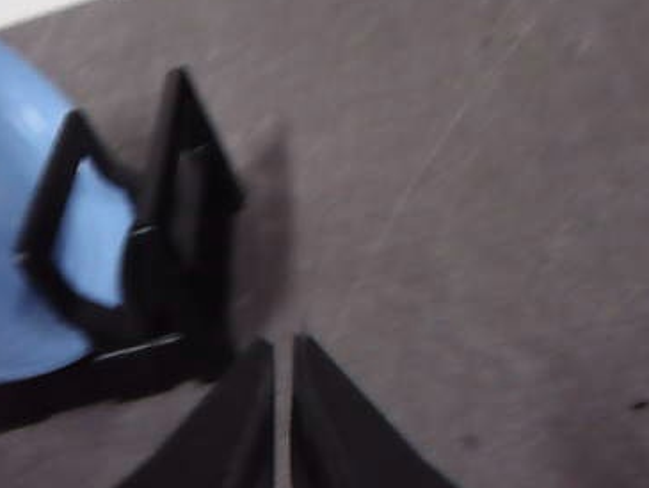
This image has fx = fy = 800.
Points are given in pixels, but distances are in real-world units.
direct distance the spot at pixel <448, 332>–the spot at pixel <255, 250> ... 107 mm.
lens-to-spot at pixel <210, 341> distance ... 299 mm.
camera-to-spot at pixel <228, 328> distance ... 327 mm.
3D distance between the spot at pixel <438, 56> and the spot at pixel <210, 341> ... 226 mm.
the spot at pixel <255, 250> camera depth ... 365 mm.
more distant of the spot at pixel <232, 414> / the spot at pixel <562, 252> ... The spot at pixel <562, 252>.
